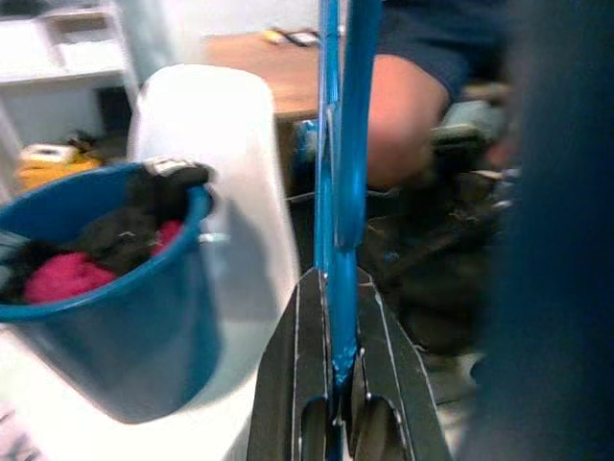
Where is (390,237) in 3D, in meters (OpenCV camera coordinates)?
(0.183, 0.015, 0.856)

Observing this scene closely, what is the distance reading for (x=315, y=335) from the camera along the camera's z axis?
0.075m

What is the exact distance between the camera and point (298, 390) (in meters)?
0.066

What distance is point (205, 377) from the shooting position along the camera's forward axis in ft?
2.000

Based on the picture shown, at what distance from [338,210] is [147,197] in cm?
48.4

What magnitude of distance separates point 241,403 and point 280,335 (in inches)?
23.27

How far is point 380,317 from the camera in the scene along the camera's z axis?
7.8 cm

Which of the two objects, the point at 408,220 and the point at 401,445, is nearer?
the point at 401,445

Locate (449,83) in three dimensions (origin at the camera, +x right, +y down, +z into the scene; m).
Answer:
(0.239, -0.250, 0.651)

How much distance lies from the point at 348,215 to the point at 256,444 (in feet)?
0.134

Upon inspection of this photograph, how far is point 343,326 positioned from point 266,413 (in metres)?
0.021

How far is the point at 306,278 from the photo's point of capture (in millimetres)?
90

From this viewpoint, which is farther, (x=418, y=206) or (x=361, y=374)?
(x=418, y=206)

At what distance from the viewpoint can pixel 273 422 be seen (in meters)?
0.064

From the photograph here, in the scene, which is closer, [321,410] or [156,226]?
[321,410]

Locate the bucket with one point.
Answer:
[91, 299]

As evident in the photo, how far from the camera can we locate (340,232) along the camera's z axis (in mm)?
71

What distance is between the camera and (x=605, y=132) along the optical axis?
8.3cm
